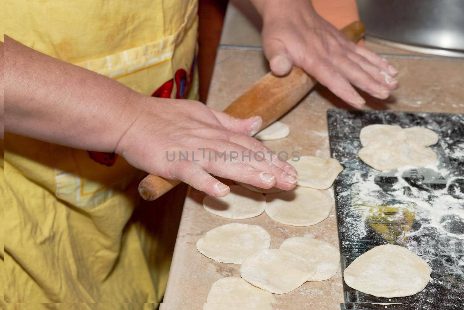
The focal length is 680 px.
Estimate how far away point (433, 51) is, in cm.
115.1
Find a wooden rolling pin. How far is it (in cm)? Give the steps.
Pixel: (261, 105)
Edges: (140, 194), (363, 27)
Size in pixels = sqrt((363 - 140)**2 + (194 - 27)**2) = 279 px
Real size ~ 39.0 cm
Distance from the camera = focal length * real size / size in pixels = 680 * 39.0 / 279 = 95.1 cm
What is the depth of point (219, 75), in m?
1.092
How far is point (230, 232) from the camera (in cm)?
79.0
